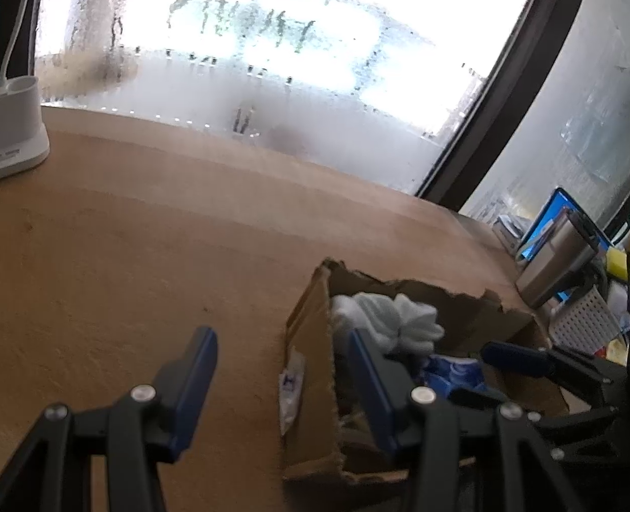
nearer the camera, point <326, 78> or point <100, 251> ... Point <100, 251>.
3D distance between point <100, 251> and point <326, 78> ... 37.4 centimetres.
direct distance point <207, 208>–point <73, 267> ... 13.5 centimetres.
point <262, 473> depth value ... 14.3 centimetres.
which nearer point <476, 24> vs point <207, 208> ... Point <207, 208>.
